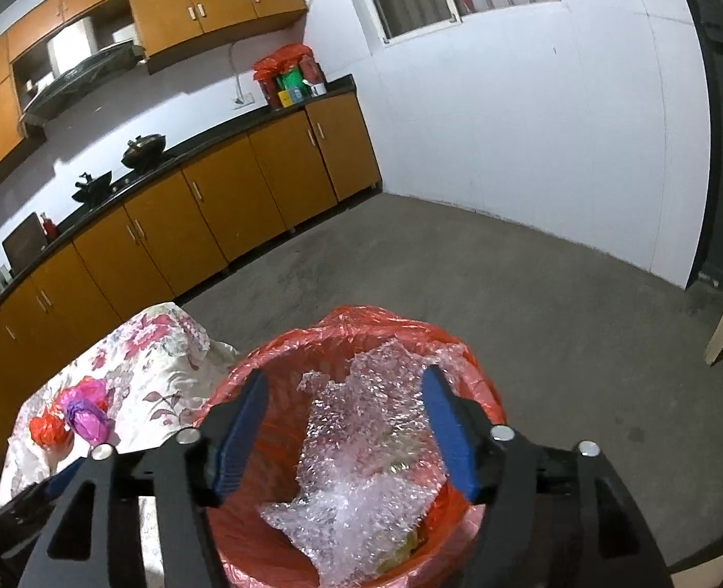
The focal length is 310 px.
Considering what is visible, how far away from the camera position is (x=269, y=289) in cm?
151.6

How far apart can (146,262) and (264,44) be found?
5.924 ft

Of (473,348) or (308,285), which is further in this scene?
(308,285)

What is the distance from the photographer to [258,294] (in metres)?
1.507

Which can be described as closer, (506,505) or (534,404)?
(506,505)

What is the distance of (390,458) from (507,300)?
0.895 meters

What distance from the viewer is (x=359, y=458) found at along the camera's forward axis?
10.69 inches

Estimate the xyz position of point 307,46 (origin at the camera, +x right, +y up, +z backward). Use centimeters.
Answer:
(-37.1, 182.1, -176.0)

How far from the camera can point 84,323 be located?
130.9 cm

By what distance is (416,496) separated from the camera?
0.703 feet

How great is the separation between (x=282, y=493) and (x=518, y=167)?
1403mm

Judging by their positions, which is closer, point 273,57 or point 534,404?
point 534,404

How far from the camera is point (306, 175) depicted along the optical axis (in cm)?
181.3

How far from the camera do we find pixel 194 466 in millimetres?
62

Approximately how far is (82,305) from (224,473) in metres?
1.989

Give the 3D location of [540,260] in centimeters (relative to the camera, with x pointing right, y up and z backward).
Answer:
(71.0, 12.9, -109.3)

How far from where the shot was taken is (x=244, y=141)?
1.526 m

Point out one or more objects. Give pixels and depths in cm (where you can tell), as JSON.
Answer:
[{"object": "black counter", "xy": [221, 133]}, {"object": "floral cloth", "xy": [163, 370], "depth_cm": 36.6}, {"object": "red bag", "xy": [265, 569]}, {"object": "pink-purple bag", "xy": [88, 413], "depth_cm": 25.3}, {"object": "crumpled orange bag", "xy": [47, 429]}]
